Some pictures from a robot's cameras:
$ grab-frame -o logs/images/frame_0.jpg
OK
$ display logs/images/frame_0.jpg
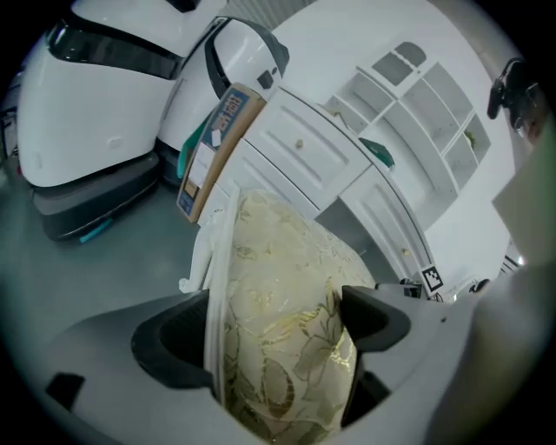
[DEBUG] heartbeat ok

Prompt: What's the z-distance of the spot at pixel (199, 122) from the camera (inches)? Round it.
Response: 18

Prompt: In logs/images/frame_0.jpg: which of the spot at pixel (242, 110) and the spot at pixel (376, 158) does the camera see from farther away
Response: spot at pixel (242, 110)

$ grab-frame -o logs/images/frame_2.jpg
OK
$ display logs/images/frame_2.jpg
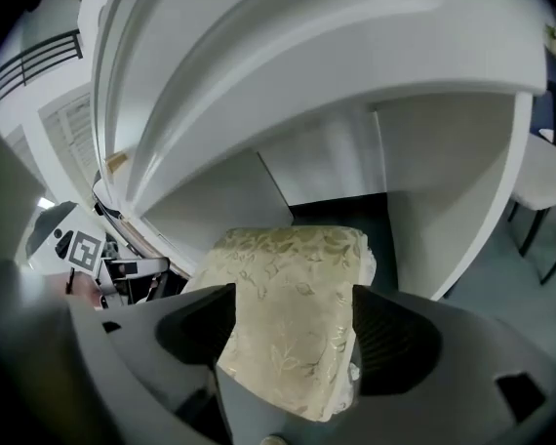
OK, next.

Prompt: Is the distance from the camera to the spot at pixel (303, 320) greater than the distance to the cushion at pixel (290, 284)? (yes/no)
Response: No.

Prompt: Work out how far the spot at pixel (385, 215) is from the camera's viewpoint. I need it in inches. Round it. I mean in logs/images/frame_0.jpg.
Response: 14

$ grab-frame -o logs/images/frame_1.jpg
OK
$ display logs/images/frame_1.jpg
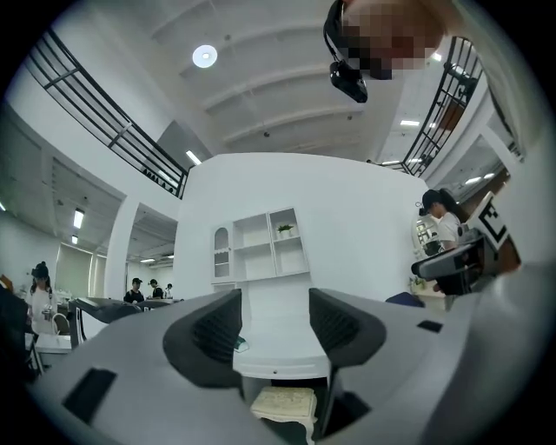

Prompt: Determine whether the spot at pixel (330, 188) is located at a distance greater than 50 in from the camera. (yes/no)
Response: Yes.

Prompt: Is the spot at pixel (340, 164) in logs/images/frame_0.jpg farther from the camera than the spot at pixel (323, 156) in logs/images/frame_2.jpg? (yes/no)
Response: No.

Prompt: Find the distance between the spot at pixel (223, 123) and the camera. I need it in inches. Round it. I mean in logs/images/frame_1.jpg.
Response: 147

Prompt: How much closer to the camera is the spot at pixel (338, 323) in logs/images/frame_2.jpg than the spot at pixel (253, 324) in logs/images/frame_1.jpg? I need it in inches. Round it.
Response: 42

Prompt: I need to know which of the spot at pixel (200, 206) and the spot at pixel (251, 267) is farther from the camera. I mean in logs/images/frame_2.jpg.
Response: spot at pixel (200, 206)

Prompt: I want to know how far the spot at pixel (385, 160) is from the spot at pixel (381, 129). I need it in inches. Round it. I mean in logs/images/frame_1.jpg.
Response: 61

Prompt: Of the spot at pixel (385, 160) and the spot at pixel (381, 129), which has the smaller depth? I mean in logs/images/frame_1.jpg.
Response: spot at pixel (381, 129)

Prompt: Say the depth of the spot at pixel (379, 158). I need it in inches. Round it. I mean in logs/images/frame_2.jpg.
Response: 21

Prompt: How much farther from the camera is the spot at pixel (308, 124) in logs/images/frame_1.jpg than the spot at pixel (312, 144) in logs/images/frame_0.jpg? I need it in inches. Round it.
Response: 143

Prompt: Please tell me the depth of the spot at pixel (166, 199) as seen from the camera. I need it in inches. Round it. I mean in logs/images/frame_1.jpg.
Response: 76

